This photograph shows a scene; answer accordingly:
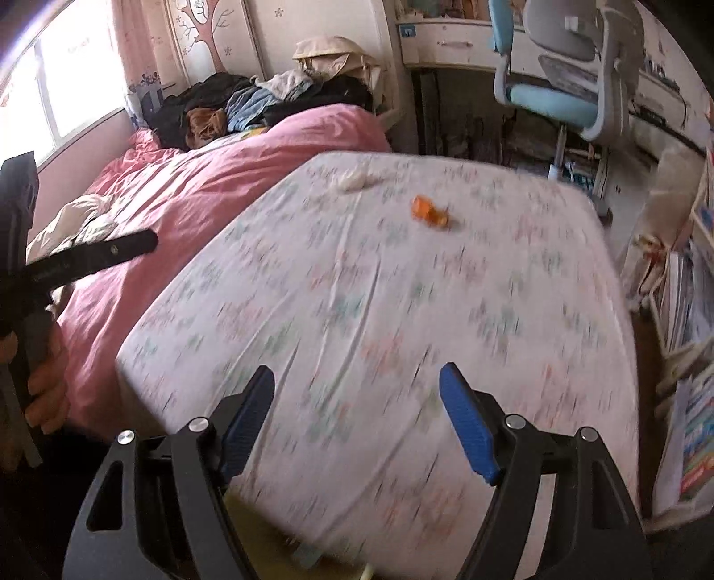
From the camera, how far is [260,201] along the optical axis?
383 mm

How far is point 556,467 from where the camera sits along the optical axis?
0.176 feet

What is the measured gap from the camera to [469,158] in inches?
43.71

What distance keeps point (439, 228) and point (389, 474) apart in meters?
0.24

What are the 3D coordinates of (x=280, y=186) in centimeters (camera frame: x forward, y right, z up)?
(40.7, -12.4, 18.4)

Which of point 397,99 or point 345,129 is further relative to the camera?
point 397,99

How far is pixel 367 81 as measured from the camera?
75.9 cm

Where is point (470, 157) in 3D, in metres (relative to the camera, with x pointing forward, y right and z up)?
(1.108, 0.545, 0.680)

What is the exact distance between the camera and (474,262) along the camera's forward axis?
0.777 feet

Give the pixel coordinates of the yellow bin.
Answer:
[268,551]

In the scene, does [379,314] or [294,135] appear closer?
[379,314]

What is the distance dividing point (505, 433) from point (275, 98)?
1011 millimetres

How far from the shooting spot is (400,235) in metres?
0.28

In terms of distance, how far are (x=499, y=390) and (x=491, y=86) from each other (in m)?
1.53

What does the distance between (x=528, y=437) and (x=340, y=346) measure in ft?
0.50

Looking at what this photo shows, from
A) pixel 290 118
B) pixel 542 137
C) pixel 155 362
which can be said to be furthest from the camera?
pixel 542 137

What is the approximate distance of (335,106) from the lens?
1.958 ft

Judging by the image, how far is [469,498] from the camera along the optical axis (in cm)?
11.4
